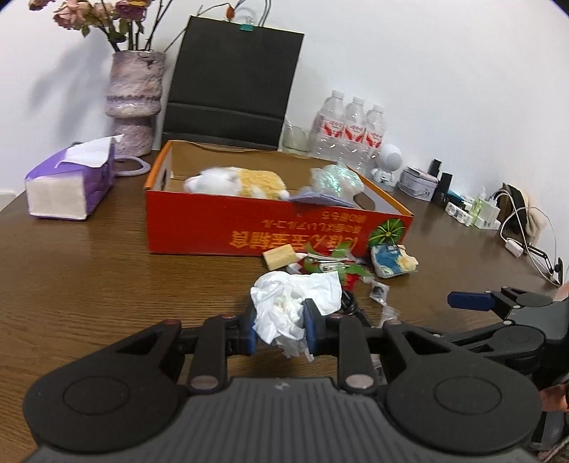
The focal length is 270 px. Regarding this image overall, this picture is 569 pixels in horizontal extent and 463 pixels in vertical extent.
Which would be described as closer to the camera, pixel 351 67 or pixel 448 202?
pixel 351 67

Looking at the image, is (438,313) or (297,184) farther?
(297,184)

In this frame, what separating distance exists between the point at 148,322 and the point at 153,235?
0.303 ft

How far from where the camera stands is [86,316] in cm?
16.7

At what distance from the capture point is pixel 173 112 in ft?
1.548

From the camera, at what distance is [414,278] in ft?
1.094

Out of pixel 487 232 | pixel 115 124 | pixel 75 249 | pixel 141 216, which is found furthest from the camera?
pixel 487 232

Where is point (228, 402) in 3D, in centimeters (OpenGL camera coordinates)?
(-1.2, -3.7, -5.2)

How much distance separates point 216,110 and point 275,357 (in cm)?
49.0

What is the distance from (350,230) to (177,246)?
195 millimetres

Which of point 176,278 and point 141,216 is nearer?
point 176,278

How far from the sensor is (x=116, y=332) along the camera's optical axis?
0.545 ft

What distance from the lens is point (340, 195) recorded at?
0.344 m

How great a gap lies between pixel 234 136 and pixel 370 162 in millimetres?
395

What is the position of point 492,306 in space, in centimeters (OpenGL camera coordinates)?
(21.3, -6.7, -20.2)

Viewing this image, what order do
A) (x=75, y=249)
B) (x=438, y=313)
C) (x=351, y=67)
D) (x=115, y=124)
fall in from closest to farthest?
(x=75, y=249)
(x=438, y=313)
(x=115, y=124)
(x=351, y=67)

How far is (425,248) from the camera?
43.3cm

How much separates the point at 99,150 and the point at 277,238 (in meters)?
0.270

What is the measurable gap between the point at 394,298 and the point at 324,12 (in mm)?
680

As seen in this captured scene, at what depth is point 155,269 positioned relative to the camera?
238 mm

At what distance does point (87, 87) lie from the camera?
46.0 centimetres

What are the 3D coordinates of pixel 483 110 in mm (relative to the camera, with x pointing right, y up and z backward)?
(761, 492, -705)

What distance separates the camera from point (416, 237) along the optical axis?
469mm
